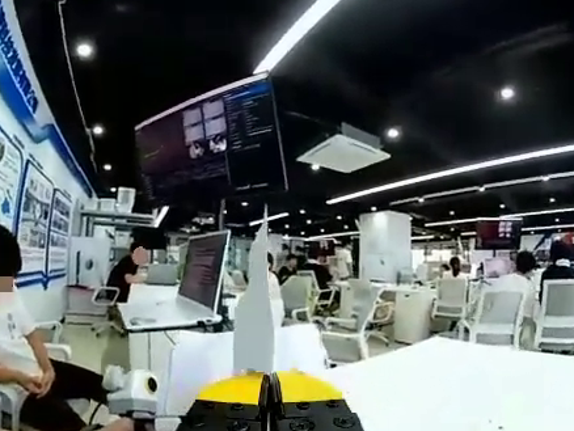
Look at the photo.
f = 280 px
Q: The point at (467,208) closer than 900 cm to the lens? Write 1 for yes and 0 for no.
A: 1
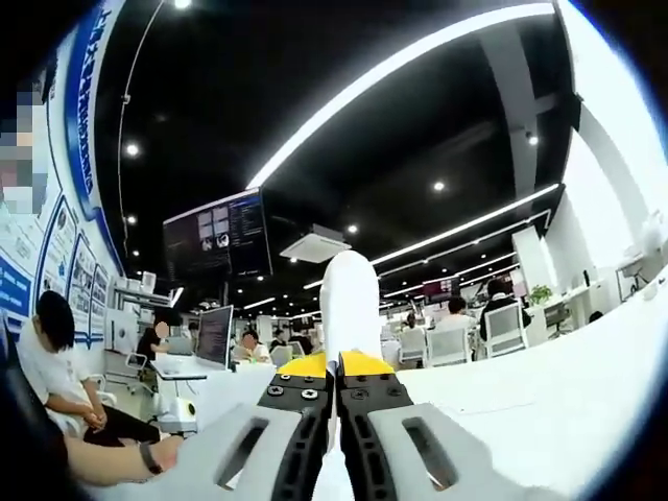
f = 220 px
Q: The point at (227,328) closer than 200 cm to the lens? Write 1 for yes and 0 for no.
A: 1
